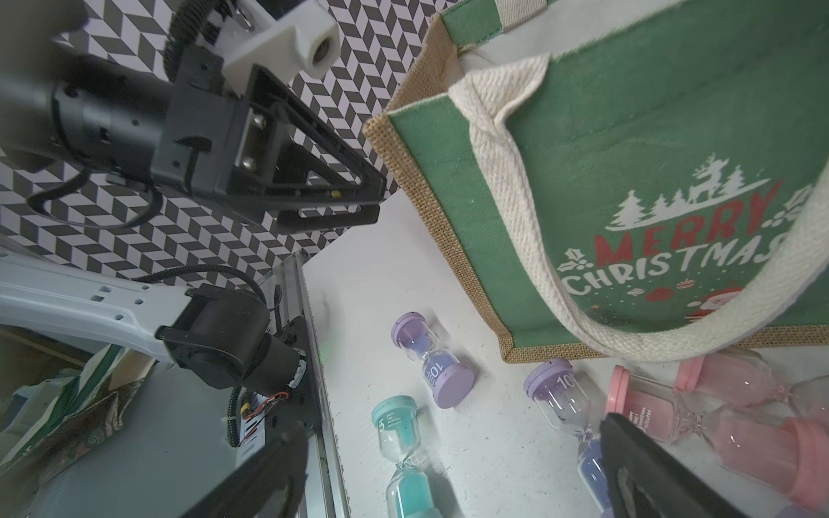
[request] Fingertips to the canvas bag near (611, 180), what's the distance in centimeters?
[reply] 11.8 centimeters
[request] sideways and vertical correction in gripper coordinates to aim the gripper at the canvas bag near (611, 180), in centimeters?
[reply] 7.4 centimeters to the right; 6.5 centimeters up
